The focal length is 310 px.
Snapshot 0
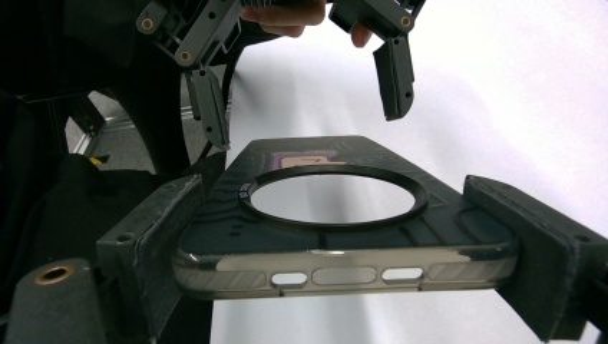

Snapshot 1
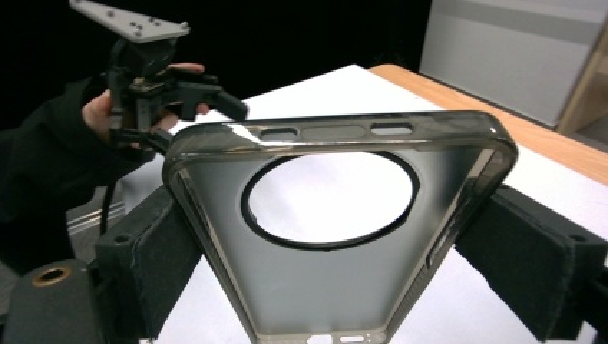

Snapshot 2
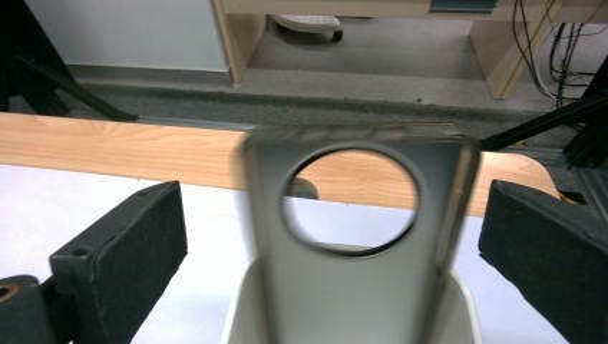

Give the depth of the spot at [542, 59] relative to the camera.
approximately 53.5 inches

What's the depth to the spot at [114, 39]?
approximately 53.9 inches

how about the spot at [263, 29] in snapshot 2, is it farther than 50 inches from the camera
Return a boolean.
true

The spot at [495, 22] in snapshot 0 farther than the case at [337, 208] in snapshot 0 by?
approximately 6.7 inches

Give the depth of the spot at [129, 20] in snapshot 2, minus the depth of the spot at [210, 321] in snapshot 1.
39.8 inches

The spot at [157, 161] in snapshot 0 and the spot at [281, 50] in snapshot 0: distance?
approximately 11.0 inches

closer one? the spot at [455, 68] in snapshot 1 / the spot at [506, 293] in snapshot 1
the spot at [506, 293] in snapshot 1

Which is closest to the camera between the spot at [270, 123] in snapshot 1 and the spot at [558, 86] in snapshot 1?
the spot at [270, 123] in snapshot 1

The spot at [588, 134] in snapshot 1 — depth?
approximately 54.7 inches

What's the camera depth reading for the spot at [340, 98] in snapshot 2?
approximately 55.5 inches

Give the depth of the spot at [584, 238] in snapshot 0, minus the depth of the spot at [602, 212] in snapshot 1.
-10.3 inches

